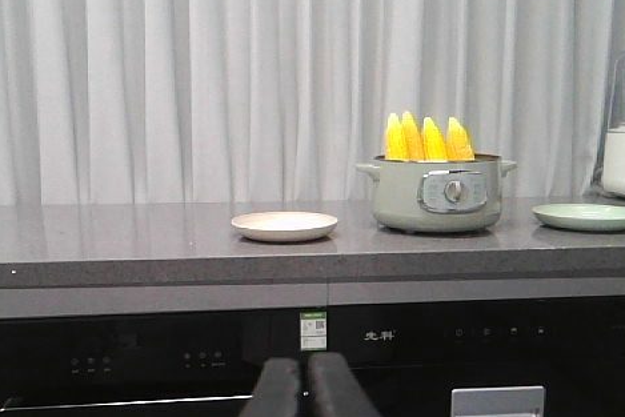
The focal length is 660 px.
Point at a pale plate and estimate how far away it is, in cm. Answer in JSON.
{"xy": [305, 229], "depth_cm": 111.3}
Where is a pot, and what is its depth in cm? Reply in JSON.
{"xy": [420, 195], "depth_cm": 114.6}
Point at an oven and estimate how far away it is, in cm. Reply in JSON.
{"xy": [524, 399], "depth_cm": 105.9}
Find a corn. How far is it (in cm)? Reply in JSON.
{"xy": [432, 139], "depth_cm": 131.7}
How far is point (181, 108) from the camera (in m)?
1.622
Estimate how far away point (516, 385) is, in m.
1.059
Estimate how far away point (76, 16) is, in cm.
155.9
